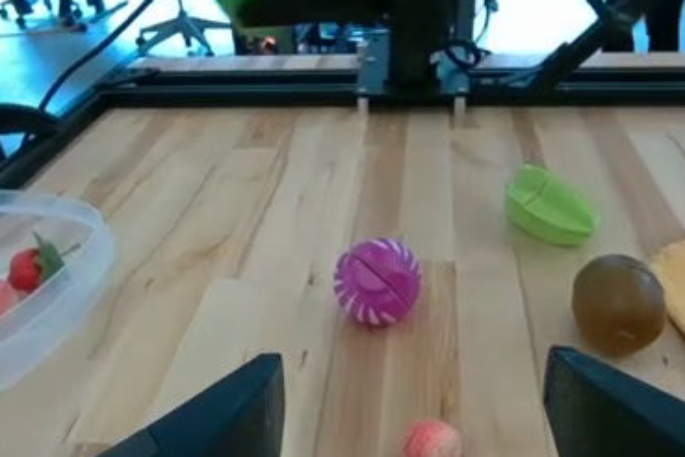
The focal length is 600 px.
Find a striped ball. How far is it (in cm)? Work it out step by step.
Pixel: (377, 268)
Edge pixels: (377, 238), (377, 326)
Apparent size = 326 - 238 = 88 px
Actual size: about 5.4 cm
Distance from the camera = focal length * actual size / apparent size = 600 * 5.4 / 88 = 36.8 cm
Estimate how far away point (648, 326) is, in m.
0.34
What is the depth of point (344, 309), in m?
0.40
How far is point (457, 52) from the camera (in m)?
0.74
